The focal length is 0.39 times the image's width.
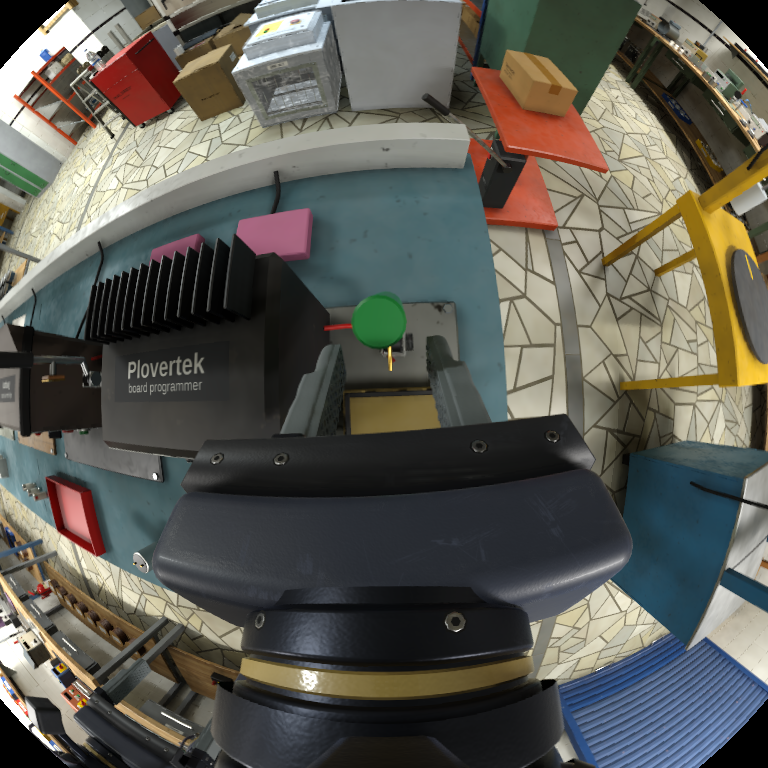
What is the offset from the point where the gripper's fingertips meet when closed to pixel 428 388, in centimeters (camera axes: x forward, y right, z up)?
(18.4, 5.1, -2.1)

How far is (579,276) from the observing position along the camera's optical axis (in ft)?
3.987

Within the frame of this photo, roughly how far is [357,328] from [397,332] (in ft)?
0.052

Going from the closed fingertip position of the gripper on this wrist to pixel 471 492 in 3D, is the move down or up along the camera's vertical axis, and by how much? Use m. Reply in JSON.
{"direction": "down", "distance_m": 0.039}

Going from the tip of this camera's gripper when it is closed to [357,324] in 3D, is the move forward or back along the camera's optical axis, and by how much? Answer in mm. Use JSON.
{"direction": "back", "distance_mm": 47}

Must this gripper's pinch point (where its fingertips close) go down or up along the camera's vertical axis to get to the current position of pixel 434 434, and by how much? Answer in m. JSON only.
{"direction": "down", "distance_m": 0.028}

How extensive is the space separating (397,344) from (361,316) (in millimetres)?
221

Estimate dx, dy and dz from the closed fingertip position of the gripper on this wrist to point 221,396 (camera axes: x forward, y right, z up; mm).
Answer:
(38, -122, -25)

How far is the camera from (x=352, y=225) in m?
0.399

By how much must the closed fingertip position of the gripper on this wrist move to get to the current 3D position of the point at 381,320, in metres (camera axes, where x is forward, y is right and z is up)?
(-0.048, -0.002, 0.009)

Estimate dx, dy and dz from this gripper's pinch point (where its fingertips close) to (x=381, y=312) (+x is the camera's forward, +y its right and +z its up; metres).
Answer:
(-0.049, -0.002, 0.012)

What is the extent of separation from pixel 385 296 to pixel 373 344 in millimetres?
20

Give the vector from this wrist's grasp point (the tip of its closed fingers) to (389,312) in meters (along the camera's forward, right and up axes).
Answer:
(-0.049, 0.002, 0.012)

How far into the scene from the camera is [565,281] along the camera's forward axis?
121.9 centimetres

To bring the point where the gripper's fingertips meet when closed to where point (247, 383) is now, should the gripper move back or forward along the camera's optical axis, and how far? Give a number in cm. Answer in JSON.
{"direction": "forward", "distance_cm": 3.8}

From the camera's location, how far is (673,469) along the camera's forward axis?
77.3cm

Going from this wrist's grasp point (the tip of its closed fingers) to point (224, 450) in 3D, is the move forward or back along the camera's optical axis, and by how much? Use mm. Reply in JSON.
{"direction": "back", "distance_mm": 86}

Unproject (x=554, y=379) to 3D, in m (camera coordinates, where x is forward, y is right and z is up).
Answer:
(1.204, 0.771, 0.020)

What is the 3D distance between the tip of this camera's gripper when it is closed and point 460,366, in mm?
50

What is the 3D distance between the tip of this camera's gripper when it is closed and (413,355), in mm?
216
